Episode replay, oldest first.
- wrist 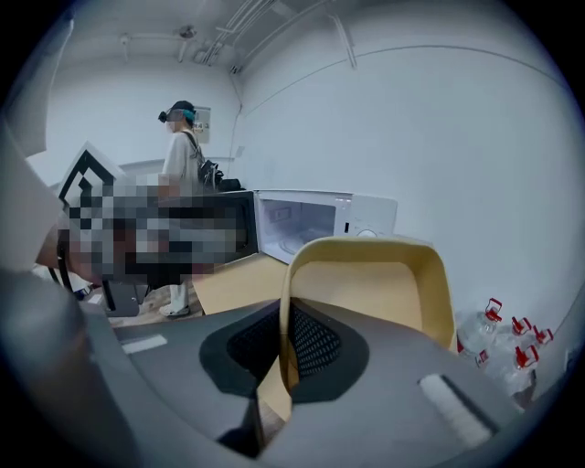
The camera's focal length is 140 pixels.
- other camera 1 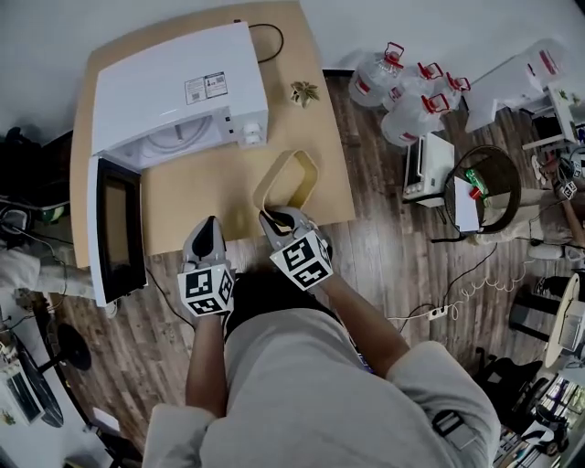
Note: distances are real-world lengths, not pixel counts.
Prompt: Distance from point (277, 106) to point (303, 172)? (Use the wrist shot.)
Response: Approximately 2.9 ft.

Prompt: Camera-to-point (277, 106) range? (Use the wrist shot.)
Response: Its depth is about 4.0 ft.

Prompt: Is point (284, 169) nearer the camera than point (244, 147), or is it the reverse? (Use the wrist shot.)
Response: Point (284, 169), it seems.

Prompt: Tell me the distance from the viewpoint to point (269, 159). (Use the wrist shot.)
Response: Looks like 5.0 ft.

